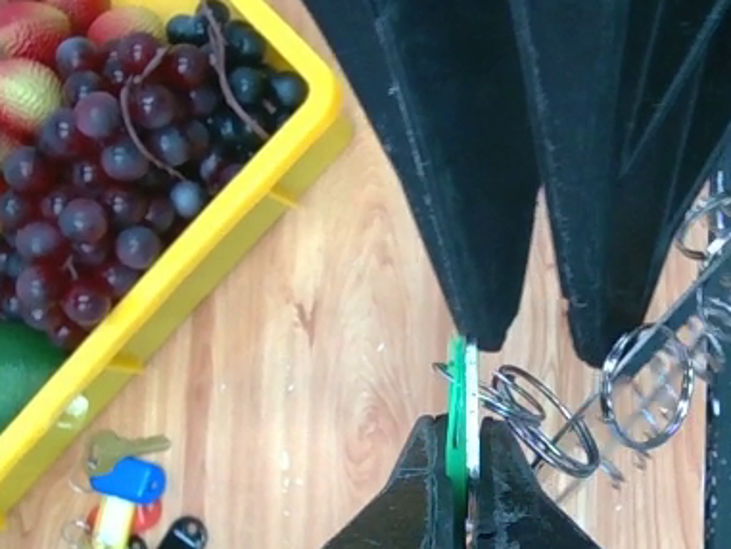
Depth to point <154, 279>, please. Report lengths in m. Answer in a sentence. The estimated depth of point <154, 279> from the camera is 0.406 m.
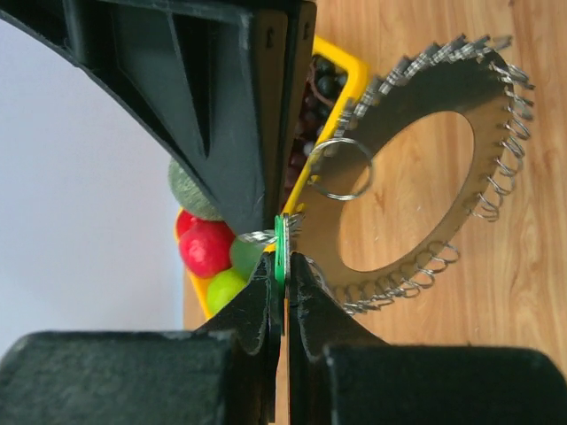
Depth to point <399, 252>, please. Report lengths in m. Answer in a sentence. The estimated depth of point <399, 252> from the camera is 0.343 m.
